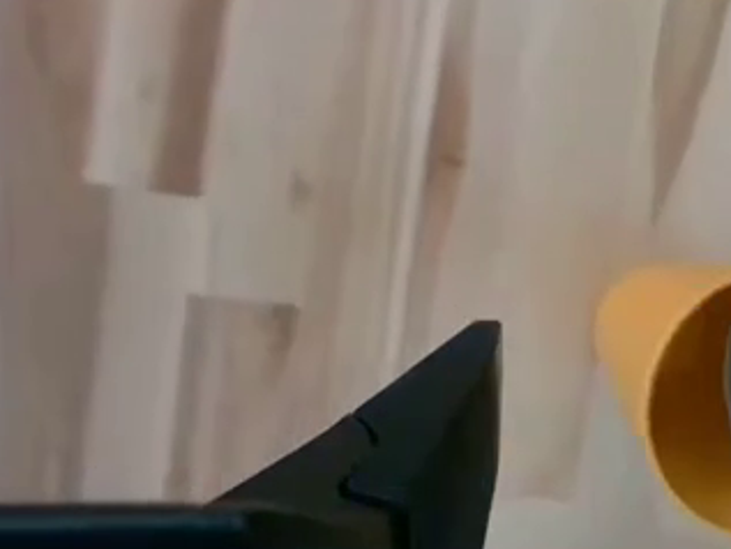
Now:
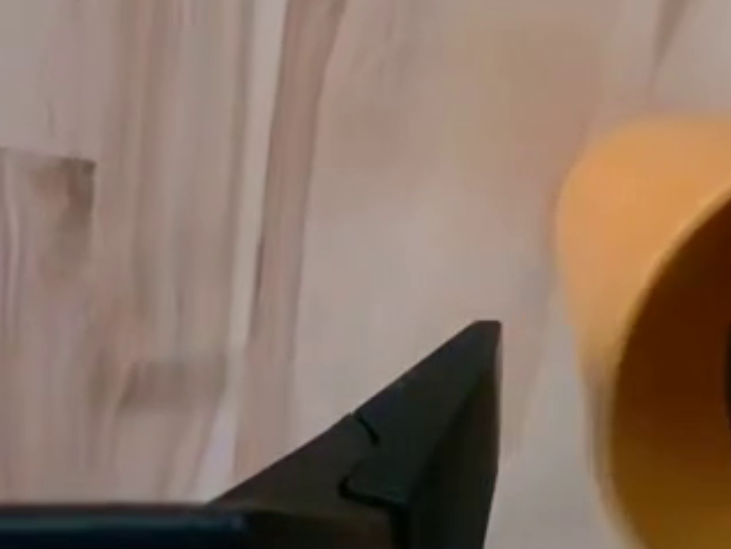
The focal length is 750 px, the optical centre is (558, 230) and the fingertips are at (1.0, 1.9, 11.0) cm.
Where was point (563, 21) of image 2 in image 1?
[591, 205]
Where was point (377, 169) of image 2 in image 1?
[475, 306]
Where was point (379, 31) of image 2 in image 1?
[476, 220]
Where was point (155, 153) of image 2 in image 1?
[335, 301]
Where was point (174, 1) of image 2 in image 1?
[351, 207]
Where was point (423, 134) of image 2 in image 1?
[505, 282]
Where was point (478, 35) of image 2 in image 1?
[538, 217]
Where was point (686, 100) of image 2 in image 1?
[671, 253]
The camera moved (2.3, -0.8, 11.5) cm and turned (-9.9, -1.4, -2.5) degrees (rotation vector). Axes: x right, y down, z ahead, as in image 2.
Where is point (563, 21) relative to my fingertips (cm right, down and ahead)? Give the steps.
In image 1: (591, 205)
Lens distortion: small
With the camera's turn undone = (591, 205) rotated by (9.9, 1.4, 2.5) degrees = (614, 75)
Disparity in y = 75 - 21 = 54 px
Pixels from centre = 75 - 230 = -155 px
Depth = (focal length · move down - pixels from centre · move ahead) / disparity = (750 · (-0.8) - (-155) · 11.5) / 54 = (-600 - (-1782.5)) / 54 = 1182.5 / 54 = 21.9 cm
Right of the camera = (x - centre x) · depth / focal length = (563 - 558) · 21.9 / 750 = 0.1 cm
Down from the camera = (y - centre y) · depth / focal length = (21 - 230) · 21.9 / 750 = -6.1 cm
Offset = (right, down, depth) - fingertips = (0.1, -6.1, 21.9) - (1.0, 1.9, 11.0) = (-0.9, -8.0, 10.9) cm
Would the fingertips close on that exact spot? no
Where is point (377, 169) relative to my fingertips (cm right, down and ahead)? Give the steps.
In image 1: (475, 306)
Lens distortion: small
With the camera's turn undone = (475, 306) rotated by (9.9, 1.4, 2.5) degrees = (493, 173)
Disparity in x = 493 - 377 = 116 px
Pixels from centre = 493 - 558 = -65 px
Depth = (focal length · move right - pixels from centre · move ahead) / disparity = (750 · 2.3 - (-65) · 11.5) / 116 = (1725 - (-747.5)) / 116 = 2472.5 / 116 = 21.3 cm
Right of the camera = (x - centre x) · depth / focal length = (377 - 558) · 21.3 / 750 = -5.1 cm
Down from the camera = (y - centre y) · depth / focal length = (169 - 230) · 21.3 / 750 = -1.7 cm
Offset = (right, down, depth) - fingertips = (-5.1, -1.7, 21.3) - (1.0, 1.9, 11.0) = (-6.1, -3.6, 10.3) cm
Would the fingertips close on that exact spot? no
